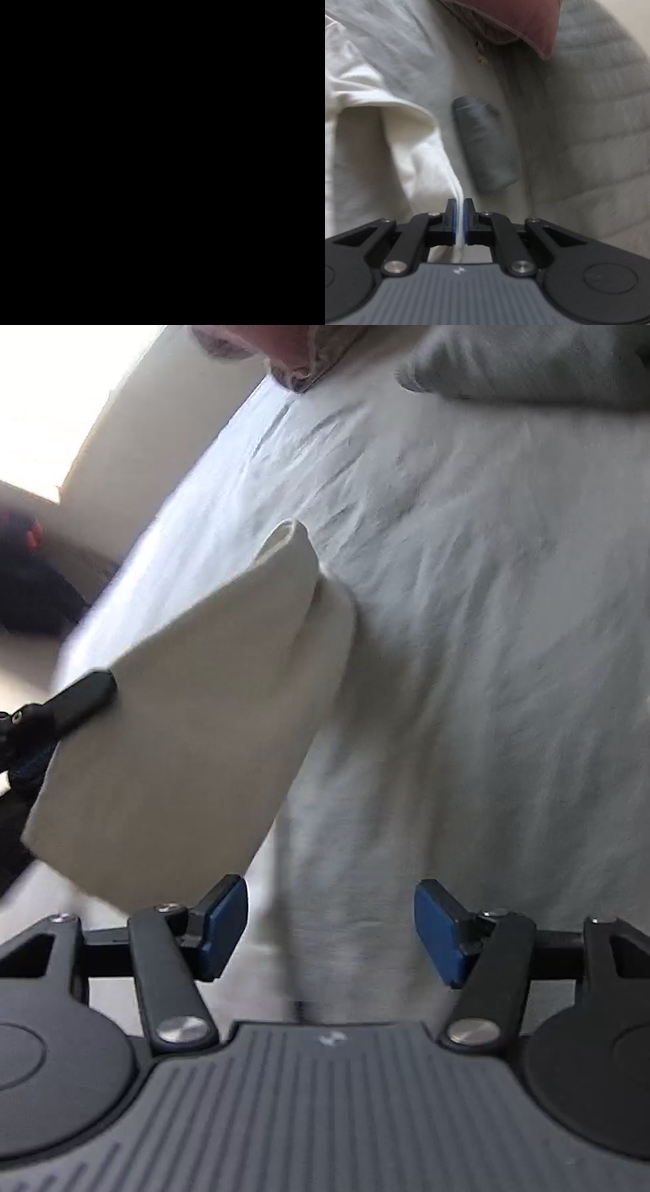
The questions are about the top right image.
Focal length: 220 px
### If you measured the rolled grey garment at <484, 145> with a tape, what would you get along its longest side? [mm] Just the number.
188

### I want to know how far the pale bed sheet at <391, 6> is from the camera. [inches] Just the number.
15.0

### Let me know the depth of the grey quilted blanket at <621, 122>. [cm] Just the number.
54.2

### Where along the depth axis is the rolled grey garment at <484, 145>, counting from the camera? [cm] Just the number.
40.0

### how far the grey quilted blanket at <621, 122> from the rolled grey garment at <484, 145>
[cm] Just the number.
49.4

